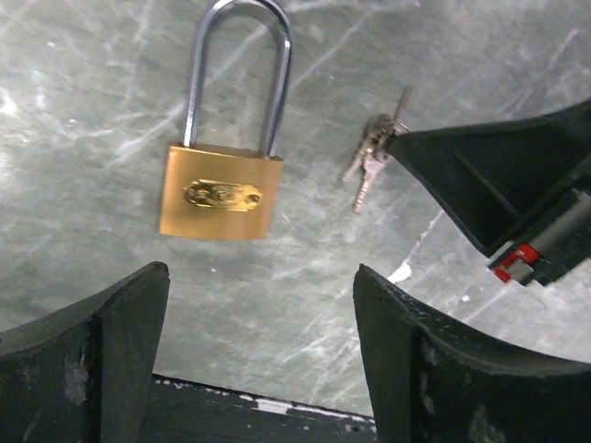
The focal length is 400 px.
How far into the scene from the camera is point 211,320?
244mm

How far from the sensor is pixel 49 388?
0.223ft

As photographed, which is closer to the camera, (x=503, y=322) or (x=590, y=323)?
(x=503, y=322)

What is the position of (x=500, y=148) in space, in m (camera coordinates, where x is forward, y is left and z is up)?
(0.183, -0.092, 0.033)

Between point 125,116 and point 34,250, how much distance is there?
3.13 inches

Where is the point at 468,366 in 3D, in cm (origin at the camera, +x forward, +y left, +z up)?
(6.2, -2.7, -2.2)

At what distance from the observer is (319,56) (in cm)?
19.9

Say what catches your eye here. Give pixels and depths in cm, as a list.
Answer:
- keys (371,157): 23.6 cm
- brass padlock (221,190): 19.2 cm

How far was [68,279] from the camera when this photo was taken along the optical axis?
0.20 metres

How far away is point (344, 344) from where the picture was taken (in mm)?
300

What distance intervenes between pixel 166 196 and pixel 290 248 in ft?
0.28

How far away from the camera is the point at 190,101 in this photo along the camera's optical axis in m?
0.18

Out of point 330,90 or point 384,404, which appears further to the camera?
point 330,90

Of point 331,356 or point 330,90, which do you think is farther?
point 331,356

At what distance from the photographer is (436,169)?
208mm

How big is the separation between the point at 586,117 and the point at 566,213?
0.126ft

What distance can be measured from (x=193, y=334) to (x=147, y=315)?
0.13m

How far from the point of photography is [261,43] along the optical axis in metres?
0.19
